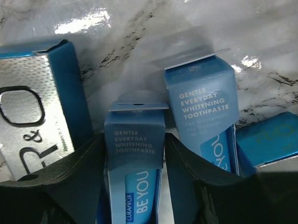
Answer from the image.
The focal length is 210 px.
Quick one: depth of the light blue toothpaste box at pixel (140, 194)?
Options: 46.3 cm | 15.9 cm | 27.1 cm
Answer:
15.9 cm
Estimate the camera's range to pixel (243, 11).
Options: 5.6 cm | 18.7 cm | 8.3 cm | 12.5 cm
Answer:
12.5 cm
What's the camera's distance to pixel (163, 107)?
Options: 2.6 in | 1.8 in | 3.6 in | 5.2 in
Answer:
5.2 in
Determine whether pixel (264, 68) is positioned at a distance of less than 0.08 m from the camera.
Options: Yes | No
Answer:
No
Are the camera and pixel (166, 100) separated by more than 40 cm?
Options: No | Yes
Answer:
No
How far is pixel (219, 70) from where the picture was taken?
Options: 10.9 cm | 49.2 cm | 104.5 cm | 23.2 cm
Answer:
10.9 cm
